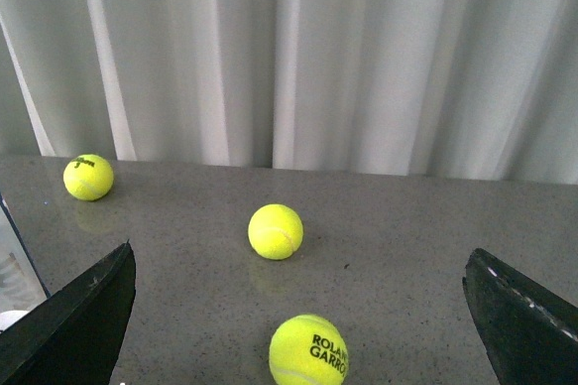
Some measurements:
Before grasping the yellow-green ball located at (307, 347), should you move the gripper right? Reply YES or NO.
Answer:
YES
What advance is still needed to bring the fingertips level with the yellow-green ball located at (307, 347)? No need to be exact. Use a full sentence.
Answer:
Moving straight along its axis, the tool tip reaches the level of the yellow-green ball located at (307, 347) after 127 mm.
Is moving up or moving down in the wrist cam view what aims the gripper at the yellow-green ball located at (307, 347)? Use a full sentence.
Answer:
In the camera picture, the jaws need to travel toward the yellow-green ball located at (307, 347) by going down.
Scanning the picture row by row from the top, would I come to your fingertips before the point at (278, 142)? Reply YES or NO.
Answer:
NO.
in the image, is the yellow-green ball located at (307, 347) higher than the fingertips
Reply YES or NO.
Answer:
NO.
